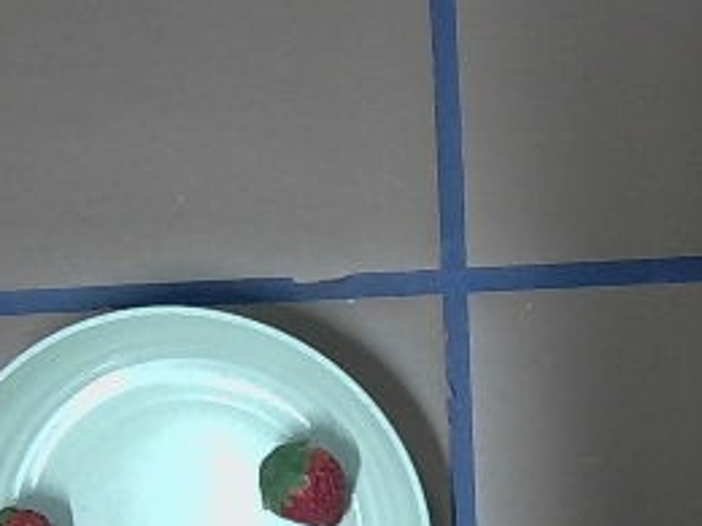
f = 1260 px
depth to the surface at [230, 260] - 50.6 cm.
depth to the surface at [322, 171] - 49.9 cm.
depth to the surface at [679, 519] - 48.6 cm.
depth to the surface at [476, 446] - 49.6 cm.
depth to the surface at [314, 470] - 47.5 cm.
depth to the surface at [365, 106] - 49.6 cm.
